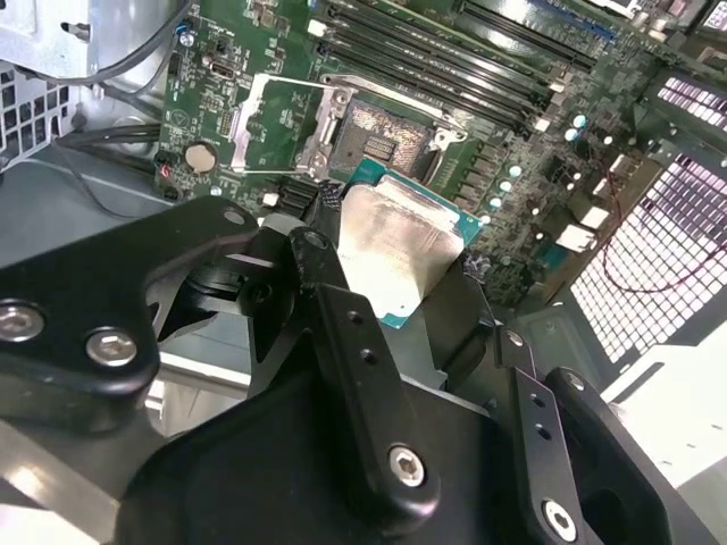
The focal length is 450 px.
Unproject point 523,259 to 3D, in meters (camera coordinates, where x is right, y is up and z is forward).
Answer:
(0.129, 0.009, 0.358)

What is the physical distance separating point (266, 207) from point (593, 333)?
0.781 ft

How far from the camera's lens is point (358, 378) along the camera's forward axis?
0.236 ft

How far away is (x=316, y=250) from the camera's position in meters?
0.107

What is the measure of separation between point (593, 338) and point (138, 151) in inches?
13.54

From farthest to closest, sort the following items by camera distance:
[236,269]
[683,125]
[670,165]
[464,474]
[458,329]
[670,165] > [683,125] > [458,329] > [236,269] > [464,474]

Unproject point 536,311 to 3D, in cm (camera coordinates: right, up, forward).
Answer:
(12.8, -3.0, 32.8)

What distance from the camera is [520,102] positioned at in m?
0.286

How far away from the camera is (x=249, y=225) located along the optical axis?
4.07 inches

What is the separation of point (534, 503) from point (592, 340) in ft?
0.838

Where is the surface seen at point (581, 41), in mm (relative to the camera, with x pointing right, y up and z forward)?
(131, 137, 266)

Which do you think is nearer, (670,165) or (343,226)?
(343,226)

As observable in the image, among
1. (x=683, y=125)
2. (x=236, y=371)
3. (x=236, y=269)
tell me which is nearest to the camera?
(x=236, y=269)

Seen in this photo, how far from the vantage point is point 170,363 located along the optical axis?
0.727 feet

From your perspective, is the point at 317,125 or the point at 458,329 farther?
the point at 317,125

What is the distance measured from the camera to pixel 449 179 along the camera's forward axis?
320 mm

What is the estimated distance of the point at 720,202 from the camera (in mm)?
233

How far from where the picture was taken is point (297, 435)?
0.066 meters

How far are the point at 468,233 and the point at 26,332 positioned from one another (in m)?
0.128

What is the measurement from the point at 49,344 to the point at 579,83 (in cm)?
31.2

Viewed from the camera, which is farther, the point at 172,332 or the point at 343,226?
the point at 343,226

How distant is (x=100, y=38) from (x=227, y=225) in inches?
10.57

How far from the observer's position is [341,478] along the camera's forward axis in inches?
2.50
